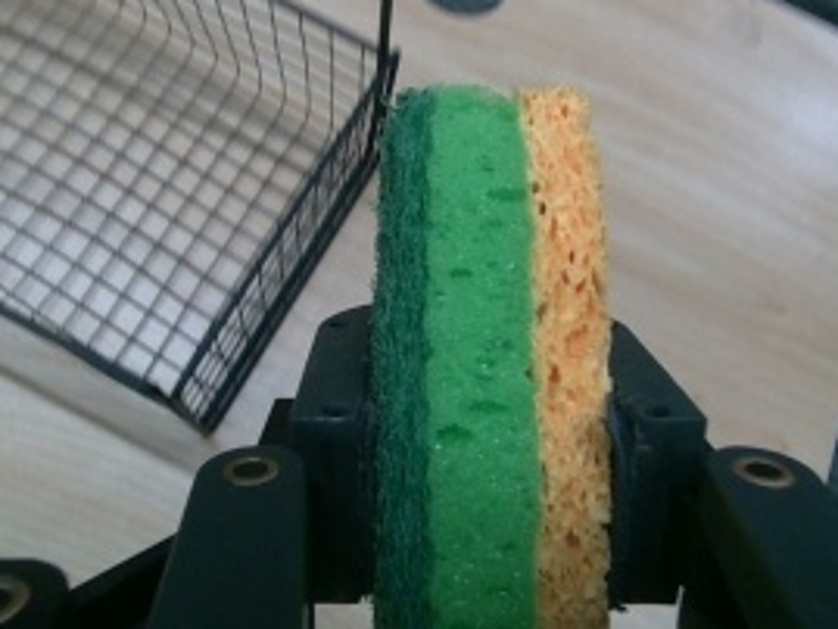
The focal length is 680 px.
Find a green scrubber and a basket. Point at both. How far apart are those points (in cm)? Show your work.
Green scrubber: at (453, 309), depth: about 7.6 cm
Basket: at (88, 138), depth: about 29.4 cm
Offset across the image: about 16.5 cm
Depth offset = 29.4 - 7.6 = 21.8 cm
Distance = sqrt(offset across the image^2 + depth offset^2) = sqrt(16.5^2 + 21.8^2) = 27.3 cm
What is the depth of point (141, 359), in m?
0.27
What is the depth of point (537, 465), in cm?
7.3
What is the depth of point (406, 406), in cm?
7.6
